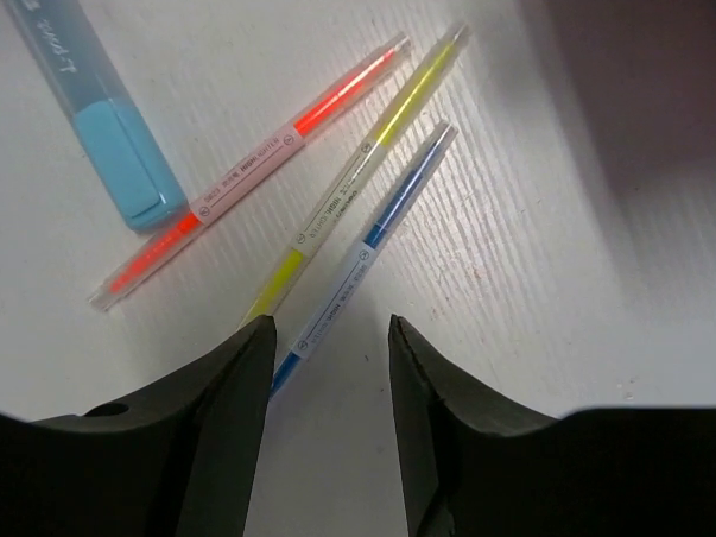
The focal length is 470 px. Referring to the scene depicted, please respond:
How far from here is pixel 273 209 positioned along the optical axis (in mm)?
177

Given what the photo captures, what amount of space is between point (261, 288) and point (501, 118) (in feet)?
0.36

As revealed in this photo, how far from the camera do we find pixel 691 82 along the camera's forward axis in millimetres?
172

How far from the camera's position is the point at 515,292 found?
177 millimetres

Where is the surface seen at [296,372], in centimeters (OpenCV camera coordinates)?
(-2.4, 4.0, 18.0)

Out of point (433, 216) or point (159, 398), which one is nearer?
point (159, 398)

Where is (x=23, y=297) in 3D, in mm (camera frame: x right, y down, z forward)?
(-133, 12, 180)

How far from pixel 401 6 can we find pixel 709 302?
6.33 inches

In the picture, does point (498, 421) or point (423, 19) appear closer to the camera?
point (498, 421)

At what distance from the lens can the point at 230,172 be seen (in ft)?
0.56

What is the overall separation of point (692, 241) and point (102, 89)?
0.23 metres

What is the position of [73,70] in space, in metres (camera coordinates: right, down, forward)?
(-0.101, -0.070, 0.163)

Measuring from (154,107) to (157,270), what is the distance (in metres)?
0.06

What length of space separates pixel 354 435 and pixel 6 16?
0.686 feet

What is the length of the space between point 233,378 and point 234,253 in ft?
0.29

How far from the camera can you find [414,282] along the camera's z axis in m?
0.18

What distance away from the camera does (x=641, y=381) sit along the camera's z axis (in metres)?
0.18

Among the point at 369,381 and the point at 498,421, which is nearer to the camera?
the point at 498,421

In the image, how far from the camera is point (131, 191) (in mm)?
163

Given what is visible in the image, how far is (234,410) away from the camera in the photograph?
97 mm

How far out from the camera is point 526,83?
17.3 centimetres
